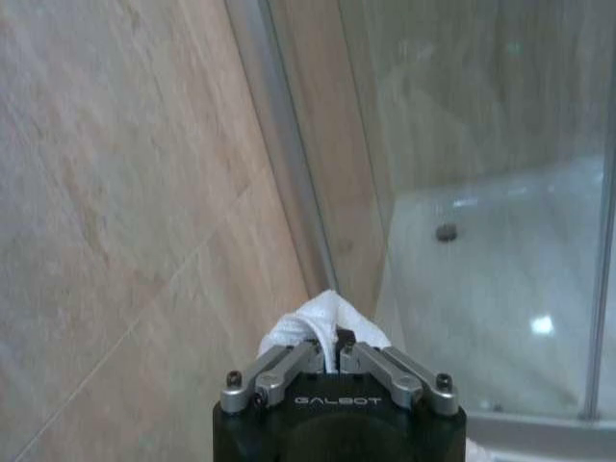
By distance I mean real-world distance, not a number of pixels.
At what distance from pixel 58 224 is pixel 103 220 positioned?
0.088 ft

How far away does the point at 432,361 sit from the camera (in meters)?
0.48

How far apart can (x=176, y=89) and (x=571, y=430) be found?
1.944 ft

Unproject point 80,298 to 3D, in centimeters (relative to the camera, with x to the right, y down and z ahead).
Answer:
(-14.3, 3.0, 19.0)

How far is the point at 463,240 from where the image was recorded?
41.1 cm

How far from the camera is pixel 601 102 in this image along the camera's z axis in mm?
300

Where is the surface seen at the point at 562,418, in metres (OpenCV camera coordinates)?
(0.354, 0.195, 0.439)

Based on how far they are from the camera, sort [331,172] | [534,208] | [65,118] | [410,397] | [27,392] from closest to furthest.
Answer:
[410,397], [27,392], [65,118], [534,208], [331,172]

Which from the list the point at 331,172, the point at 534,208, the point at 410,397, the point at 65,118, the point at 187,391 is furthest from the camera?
the point at 331,172

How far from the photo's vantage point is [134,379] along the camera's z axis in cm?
21.2

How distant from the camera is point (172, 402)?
0.23 metres

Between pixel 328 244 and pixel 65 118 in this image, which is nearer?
pixel 65 118

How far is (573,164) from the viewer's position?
325 mm

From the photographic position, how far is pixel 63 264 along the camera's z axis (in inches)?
7.29

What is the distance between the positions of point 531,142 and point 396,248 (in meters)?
0.19

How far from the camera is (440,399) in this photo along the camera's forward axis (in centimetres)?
11.6

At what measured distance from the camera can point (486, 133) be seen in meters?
0.35

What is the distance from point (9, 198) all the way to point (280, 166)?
262mm

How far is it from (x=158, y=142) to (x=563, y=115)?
388mm

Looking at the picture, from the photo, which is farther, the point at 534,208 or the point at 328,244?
the point at 328,244

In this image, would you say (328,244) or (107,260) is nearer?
(107,260)

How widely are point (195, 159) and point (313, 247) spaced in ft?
0.61

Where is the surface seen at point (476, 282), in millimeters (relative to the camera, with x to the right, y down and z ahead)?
(222, 48, 421)
